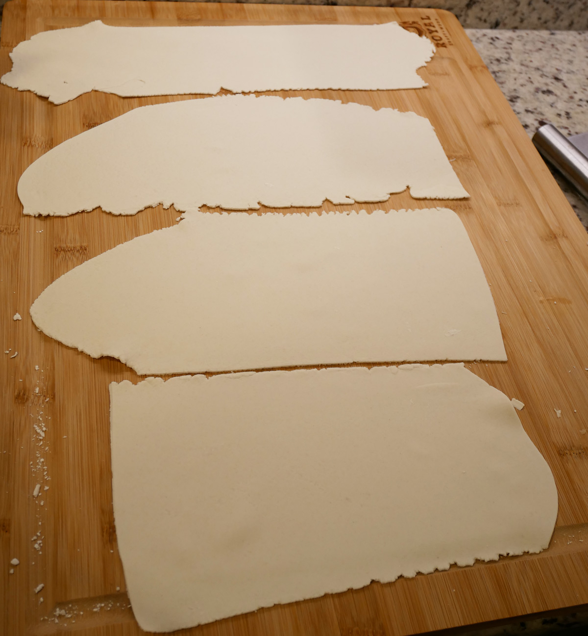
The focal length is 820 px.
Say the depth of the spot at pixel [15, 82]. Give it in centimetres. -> roughly 53 centimetres
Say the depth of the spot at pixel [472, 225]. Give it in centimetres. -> roughly 53 centimetres
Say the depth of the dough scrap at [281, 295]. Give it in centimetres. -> roughly 47 centimetres
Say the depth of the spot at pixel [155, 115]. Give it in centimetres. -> roughly 53 centimetres
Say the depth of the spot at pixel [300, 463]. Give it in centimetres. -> roughly 43 centimetres
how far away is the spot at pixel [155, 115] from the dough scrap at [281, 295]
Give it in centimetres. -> roughly 16 centimetres
